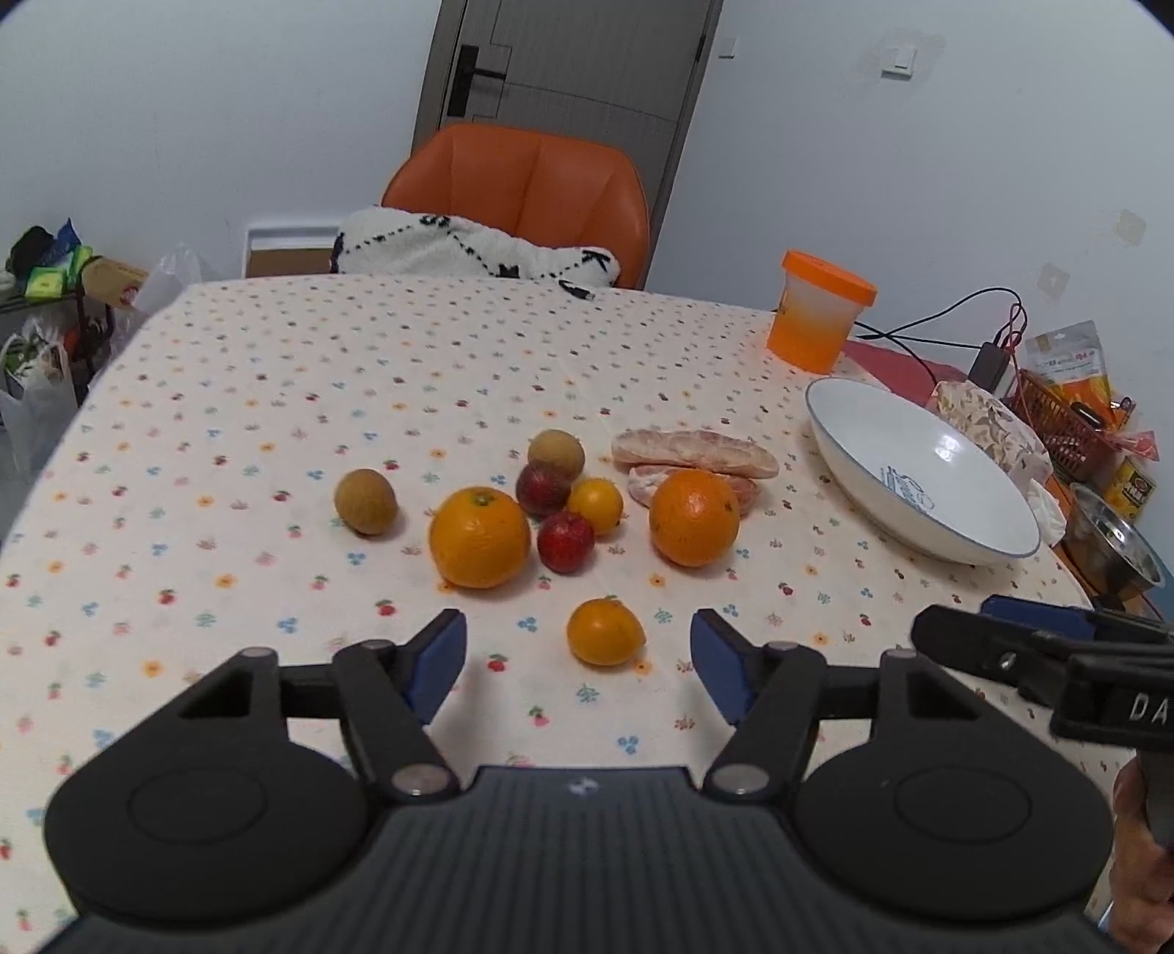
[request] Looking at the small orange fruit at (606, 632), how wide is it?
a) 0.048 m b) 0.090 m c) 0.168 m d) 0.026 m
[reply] d
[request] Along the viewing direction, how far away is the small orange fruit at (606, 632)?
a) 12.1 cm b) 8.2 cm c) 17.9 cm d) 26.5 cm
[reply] c
